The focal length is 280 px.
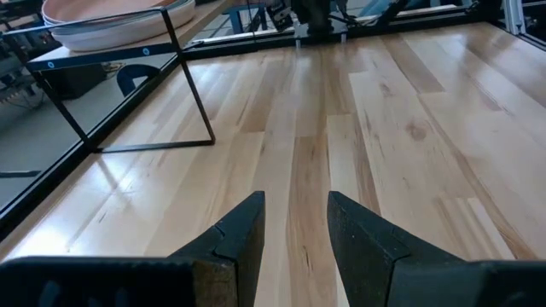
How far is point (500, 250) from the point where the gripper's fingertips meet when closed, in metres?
0.198

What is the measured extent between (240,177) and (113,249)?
148 mm

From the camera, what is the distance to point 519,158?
27.8cm

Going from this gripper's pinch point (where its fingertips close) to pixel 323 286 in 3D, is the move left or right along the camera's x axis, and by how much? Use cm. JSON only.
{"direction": "right", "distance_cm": 2.7}

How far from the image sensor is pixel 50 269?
34 millimetres

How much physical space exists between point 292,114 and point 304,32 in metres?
0.361

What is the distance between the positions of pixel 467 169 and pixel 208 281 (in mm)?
315

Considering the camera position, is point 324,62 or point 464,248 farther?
point 324,62

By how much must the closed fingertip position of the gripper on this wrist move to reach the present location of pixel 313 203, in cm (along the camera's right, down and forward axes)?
(2.9, 2.9, 16.9)

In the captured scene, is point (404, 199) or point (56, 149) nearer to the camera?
point (404, 199)

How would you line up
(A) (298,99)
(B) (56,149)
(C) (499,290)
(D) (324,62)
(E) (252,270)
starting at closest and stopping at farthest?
1. (C) (499,290)
2. (E) (252,270)
3. (A) (298,99)
4. (D) (324,62)
5. (B) (56,149)

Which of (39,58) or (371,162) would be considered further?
(39,58)

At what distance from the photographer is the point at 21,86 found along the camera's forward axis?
10.512 feet

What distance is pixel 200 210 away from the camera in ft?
0.976

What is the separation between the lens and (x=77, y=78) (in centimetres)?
311.9

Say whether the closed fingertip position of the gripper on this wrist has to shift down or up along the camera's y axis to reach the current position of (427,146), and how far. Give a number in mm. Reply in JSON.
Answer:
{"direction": "up", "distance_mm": 30}

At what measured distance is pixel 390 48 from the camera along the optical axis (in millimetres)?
579

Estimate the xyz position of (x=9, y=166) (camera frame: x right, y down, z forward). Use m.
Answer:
(-2.069, 0.083, 2.132)

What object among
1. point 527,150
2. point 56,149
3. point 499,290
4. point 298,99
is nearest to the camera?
point 499,290

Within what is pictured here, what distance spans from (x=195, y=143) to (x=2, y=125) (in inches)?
140.93

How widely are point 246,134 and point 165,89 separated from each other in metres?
0.302

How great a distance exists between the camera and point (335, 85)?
48.1cm

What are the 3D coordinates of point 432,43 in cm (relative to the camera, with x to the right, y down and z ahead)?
(32.7, -23.4, 56.6)

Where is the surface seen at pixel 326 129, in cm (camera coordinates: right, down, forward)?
(7.0, -3.7, 37.9)

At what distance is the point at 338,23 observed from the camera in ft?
2.183

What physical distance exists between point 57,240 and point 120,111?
0.279 metres

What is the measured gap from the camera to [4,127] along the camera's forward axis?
9.050 ft
